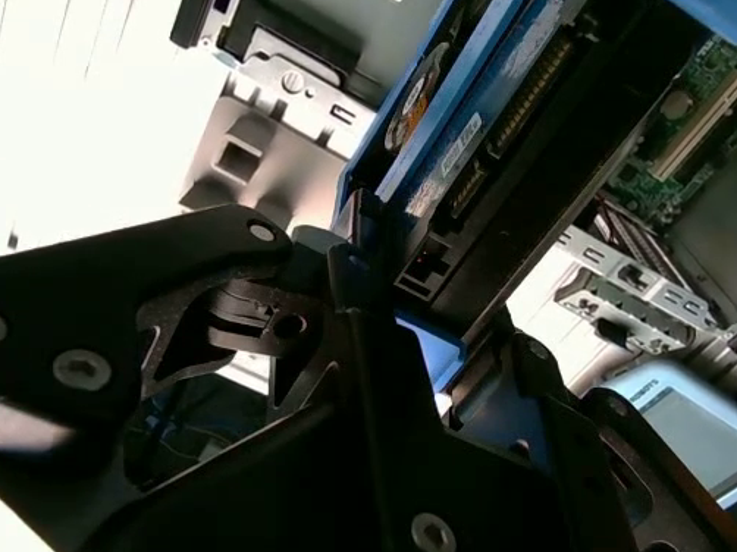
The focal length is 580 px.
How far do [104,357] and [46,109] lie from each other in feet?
1.540

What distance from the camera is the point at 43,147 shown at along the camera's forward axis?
47.8cm

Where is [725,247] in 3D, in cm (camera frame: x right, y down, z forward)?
(23.9, -1.9, 38.1)

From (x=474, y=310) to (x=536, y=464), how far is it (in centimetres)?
4.7

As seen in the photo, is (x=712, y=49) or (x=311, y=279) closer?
(x=311, y=279)

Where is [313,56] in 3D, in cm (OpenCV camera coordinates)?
(-2.5, -9.8, 26.4)

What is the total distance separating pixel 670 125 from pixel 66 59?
44.5 centimetres

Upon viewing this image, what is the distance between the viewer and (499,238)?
125 millimetres

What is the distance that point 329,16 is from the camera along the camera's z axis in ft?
0.871

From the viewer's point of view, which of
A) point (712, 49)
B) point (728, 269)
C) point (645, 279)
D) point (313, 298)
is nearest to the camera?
point (313, 298)

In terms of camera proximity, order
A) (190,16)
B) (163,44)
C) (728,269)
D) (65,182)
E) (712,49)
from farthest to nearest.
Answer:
(65,182) > (163,44) > (712,49) > (728,269) > (190,16)

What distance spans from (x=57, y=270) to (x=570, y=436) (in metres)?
0.083

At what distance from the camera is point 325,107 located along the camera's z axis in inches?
10.73

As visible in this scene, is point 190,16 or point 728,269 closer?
point 190,16

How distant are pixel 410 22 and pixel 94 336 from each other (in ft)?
0.765

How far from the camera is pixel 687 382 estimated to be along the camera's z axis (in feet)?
1.697

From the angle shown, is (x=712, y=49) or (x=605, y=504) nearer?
(x=605, y=504)

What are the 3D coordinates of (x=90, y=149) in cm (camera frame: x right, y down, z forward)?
(-22.5, -10.2, 47.5)

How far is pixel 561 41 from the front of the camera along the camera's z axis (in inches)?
4.22

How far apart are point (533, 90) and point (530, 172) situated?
0.052 ft

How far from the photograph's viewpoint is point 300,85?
27.0cm

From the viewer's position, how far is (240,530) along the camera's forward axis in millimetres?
64

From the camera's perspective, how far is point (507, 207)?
0.398 feet
